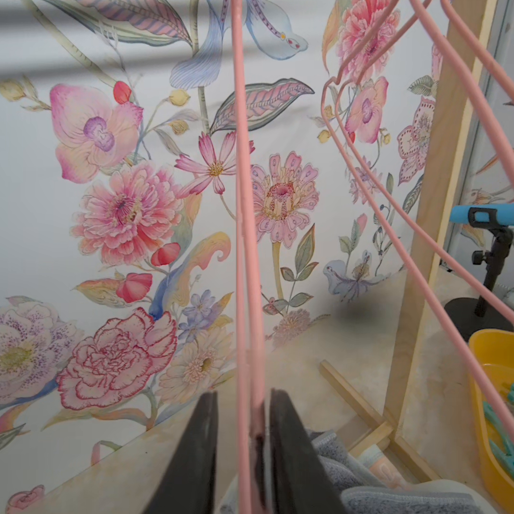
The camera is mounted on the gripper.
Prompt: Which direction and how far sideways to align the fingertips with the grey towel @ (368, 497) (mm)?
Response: right: 99

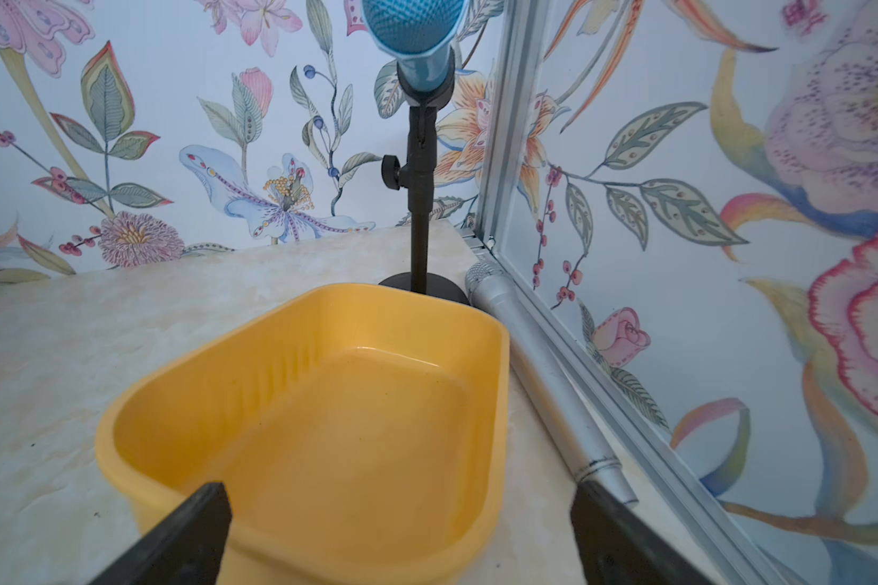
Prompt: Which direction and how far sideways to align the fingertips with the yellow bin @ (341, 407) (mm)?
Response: left: 47

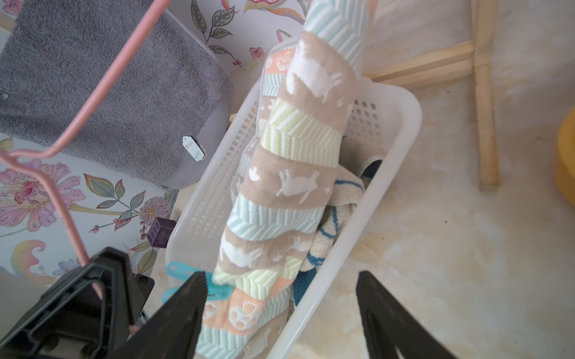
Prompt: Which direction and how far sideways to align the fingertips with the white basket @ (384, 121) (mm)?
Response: right: 105

